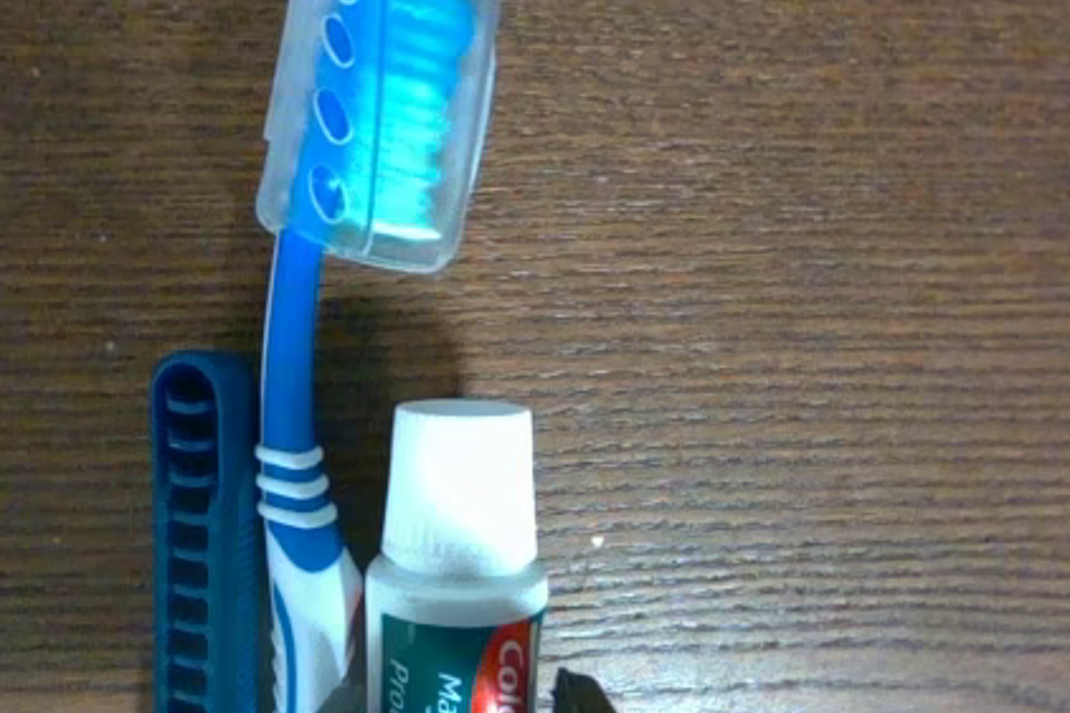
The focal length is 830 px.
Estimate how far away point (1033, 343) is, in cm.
12.1
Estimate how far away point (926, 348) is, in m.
0.12
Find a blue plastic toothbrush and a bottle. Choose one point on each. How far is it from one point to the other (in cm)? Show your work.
Blue plastic toothbrush: at (381, 79), depth ≈ 8.9 cm
Bottle: at (455, 595), depth ≈ 8.5 cm
Difference across the image ≈ 5.6 cm
Depth difference = 8.9 − 8.5 = 0.4 cm
Total distance = √(difference across the image² + depth difference²) = √(5.6² + 0.4²) = 5.6 cm
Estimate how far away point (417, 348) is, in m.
0.11
